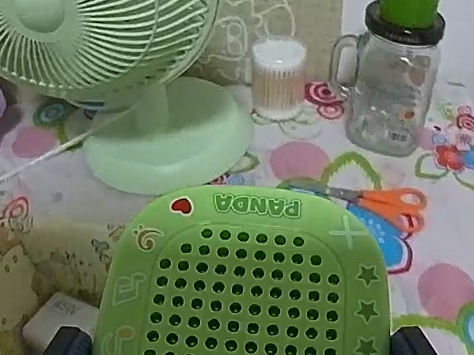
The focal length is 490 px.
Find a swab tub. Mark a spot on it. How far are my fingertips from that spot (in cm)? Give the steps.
Where the fingertips would meet: pixel (244, 342), depth ≈ 12.9 cm
Swab tub: pixel (278, 79), depth ≈ 47.6 cm
Forward = object depth - fingertip depth = 47.6 - 12.9 = 34.7 cm
Right of the fingertips ≈ 3.7 cm
Down from the fingertips ≈ -16.6 cm
Distance = √(forward² + right² + down²) = √(34.7² + 3.7² + (-16.6)²) = 38.6 cm
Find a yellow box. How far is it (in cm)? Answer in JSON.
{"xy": [7, 277], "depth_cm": 30.3}
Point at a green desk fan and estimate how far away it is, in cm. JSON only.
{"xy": [70, 8], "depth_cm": 26.5}
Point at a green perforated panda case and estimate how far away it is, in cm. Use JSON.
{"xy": [244, 348], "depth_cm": 11.4}
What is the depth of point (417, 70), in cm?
39.4
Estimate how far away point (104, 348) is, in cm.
11.3
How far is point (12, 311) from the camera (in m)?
0.307
